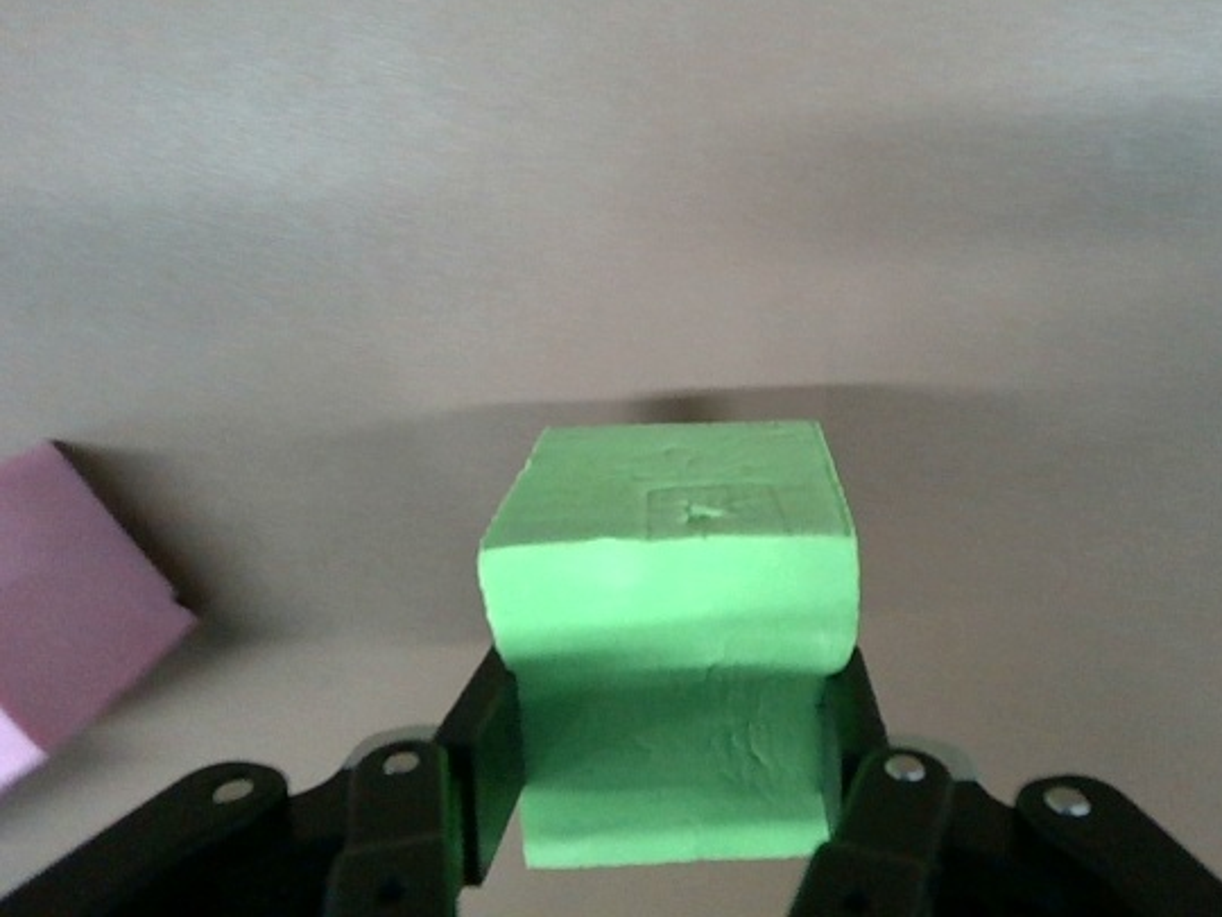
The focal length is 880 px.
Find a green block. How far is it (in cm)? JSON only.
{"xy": [670, 571], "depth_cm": 13.3}
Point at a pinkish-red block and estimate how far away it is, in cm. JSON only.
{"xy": [93, 616], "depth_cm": 21.8}
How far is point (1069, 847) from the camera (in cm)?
9.8
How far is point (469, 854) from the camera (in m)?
0.12
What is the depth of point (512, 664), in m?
0.14
